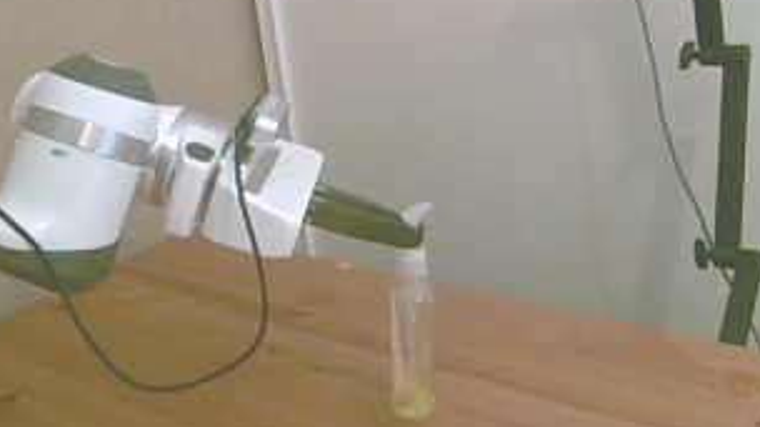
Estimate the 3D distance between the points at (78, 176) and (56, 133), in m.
0.035
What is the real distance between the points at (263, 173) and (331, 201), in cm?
6.1
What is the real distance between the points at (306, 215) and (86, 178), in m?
0.192
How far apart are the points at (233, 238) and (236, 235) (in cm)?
0.3
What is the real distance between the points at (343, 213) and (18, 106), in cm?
27.8
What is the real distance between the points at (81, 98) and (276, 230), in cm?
17.3
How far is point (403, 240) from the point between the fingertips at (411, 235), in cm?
1.1
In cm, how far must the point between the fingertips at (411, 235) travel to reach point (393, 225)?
2.2
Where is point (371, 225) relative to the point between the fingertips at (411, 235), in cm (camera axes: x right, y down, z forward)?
-3.4, -1.0, -1.4
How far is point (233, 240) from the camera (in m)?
0.755
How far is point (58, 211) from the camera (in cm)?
70.8
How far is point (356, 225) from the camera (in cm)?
82.9
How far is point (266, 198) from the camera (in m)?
0.771
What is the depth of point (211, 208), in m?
0.758
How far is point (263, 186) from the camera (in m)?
0.797
